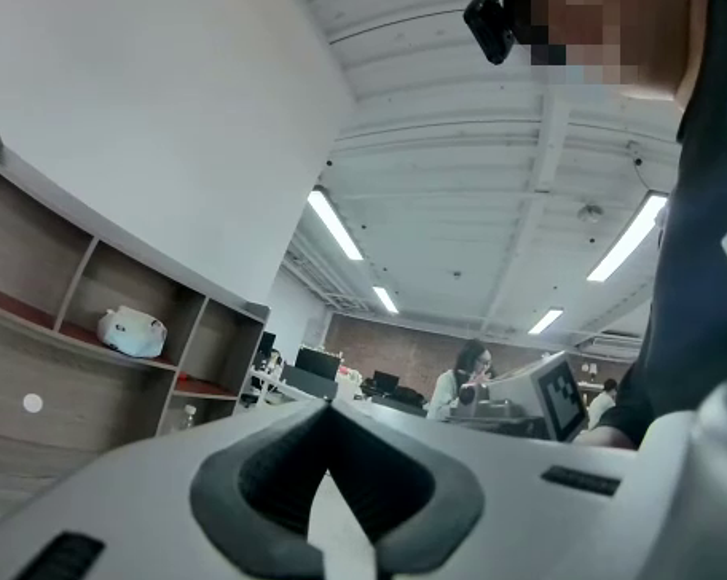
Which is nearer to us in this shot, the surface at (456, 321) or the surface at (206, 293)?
The surface at (206, 293).
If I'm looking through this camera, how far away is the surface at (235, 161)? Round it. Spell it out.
Seventy-one centimetres.
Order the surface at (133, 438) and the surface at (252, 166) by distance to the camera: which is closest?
The surface at (133, 438).
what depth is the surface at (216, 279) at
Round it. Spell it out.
Seventy-one centimetres.
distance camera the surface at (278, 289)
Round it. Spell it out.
Four hundred sixty-three centimetres.
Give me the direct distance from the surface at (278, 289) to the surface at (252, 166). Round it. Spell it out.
Four hundred nine centimetres.
